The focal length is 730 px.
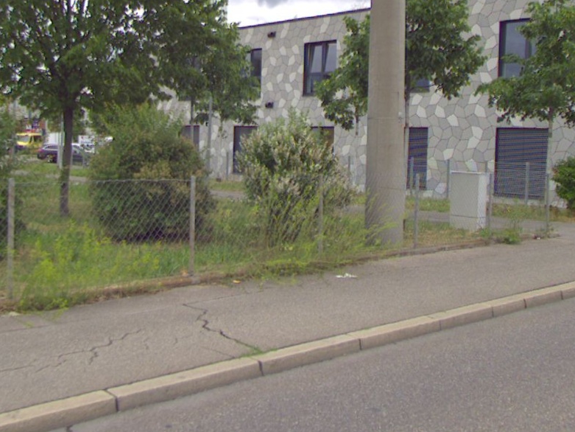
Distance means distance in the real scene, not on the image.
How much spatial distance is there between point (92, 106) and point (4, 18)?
7.90 ft

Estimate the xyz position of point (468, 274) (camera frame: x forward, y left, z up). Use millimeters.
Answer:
(8768, -2056, -635)

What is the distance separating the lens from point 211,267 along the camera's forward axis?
28.8 feet

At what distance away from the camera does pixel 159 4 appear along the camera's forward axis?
47.9 feet

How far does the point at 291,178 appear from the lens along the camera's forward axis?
10.1 m

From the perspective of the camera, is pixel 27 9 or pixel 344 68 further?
pixel 344 68

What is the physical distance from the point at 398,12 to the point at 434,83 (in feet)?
8.72

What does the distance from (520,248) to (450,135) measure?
18.4 meters

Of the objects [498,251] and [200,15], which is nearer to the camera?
[498,251]

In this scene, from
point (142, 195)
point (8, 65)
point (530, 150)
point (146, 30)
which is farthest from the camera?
point (530, 150)

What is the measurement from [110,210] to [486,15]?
21.1 meters

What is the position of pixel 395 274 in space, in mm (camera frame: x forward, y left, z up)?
(8602, -1207, -632)

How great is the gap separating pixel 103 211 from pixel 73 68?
4452 mm

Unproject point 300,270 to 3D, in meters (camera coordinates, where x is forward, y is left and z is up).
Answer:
(8.33, -0.13, -0.58)

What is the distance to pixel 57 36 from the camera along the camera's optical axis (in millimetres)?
13030

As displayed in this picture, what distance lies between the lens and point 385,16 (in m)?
11.1

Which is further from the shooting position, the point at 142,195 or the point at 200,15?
the point at 200,15

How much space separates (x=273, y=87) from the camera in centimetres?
3618

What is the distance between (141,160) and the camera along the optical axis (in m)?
10.6

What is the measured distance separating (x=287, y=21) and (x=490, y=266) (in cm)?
2758

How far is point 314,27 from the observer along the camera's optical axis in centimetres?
3402

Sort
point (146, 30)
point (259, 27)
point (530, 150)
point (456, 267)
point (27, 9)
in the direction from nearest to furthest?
1. point (456, 267)
2. point (27, 9)
3. point (146, 30)
4. point (530, 150)
5. point (259, 27)

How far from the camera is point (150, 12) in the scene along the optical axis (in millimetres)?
14639
